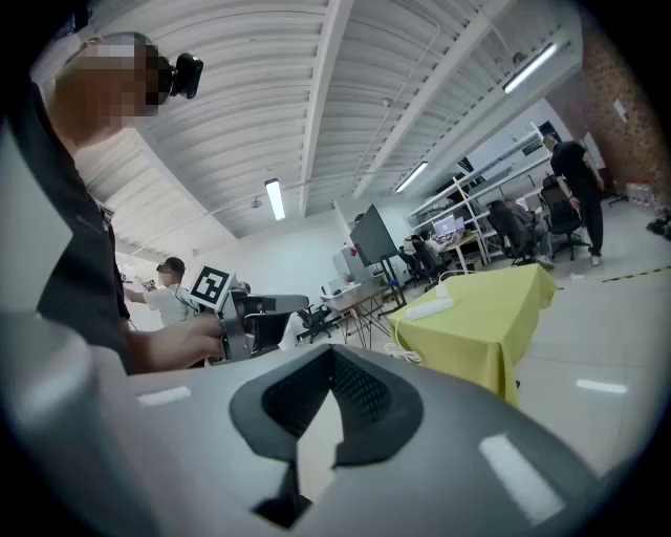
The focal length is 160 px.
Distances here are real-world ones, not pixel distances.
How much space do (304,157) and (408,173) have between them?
3.209 m

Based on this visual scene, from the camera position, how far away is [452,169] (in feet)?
11.704

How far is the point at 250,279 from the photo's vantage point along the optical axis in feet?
10.815

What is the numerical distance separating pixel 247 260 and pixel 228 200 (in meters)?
1.495

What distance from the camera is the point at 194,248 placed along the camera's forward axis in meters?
2.911

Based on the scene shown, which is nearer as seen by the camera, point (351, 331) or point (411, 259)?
point (351, 331)

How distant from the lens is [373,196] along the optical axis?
427.8cm

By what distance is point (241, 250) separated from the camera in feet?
10.979

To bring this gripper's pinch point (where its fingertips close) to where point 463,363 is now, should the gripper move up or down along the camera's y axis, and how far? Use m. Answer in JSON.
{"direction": "down", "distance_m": 0.268}

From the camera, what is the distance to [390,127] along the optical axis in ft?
6.503

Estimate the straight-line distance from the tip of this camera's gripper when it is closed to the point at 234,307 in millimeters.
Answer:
164

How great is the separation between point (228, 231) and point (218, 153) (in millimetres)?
1738

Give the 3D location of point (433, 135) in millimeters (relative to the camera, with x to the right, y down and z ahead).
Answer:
(2044, -2709, 2393)

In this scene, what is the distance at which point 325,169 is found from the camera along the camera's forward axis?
2.600 meters

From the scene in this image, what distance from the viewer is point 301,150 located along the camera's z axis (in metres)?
1.932

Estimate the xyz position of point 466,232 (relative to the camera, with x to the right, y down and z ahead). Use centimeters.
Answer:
(254.2, -66.6, 251.3)

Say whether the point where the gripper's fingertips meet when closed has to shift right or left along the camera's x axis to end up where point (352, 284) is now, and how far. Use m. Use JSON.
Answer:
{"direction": "right", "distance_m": 0.324}

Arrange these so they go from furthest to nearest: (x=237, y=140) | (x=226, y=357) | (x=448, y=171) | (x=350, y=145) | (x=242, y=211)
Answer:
1. (x=448, y=171)
2. (x=242, y=211)
3. (x=350, y=145)
4. (x=237, y=140)
5. (x=226, y=357)

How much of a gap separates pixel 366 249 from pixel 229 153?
2373 mm

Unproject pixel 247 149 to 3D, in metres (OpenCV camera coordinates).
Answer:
(-1.053, -1.426, 1.520)

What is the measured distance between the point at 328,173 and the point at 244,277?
2.823 metres

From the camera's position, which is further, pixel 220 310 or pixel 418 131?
pixel 418 131

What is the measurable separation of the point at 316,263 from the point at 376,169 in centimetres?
243.0

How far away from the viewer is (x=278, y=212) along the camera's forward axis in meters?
2.626

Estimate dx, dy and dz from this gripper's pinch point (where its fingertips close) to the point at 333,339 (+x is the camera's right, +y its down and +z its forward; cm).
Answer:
(-0.7, 126.2, 260.5)

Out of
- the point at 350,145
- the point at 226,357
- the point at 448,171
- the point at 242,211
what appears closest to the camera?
the point at 226,357

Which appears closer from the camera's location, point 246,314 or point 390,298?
point 246,314
